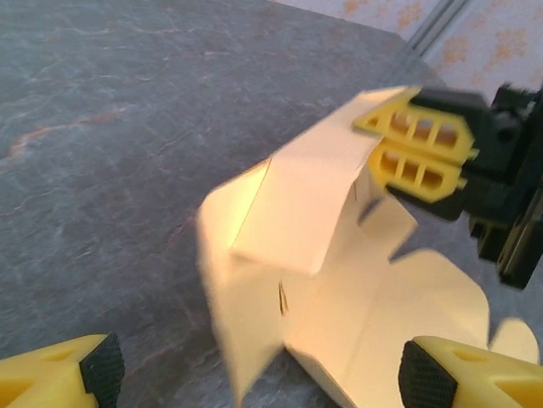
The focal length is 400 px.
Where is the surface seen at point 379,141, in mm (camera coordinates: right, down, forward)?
(54, -31, 200)

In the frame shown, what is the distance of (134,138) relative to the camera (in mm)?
281

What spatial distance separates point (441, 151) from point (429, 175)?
0.017m

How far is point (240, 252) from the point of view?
15.0 cm

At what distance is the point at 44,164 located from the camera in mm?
234

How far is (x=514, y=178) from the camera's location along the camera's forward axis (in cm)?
17.4

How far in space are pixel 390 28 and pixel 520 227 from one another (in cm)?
64.5

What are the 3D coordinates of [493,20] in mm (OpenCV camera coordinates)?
(376, -310, 684)

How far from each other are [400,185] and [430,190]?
1.5cm

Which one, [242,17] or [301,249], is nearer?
[301,249]

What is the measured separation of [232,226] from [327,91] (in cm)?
35.3

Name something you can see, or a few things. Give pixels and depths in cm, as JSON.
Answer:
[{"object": "paper box", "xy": [343, 298], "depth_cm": 27.5}]

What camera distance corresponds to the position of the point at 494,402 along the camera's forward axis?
6.2 centimetres

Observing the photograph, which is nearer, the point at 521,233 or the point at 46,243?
the point at 521,233

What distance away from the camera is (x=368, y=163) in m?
0.212

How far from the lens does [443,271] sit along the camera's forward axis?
0.346m

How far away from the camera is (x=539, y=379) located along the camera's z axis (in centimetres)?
7.0

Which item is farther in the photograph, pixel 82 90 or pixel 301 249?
pixel 82 90
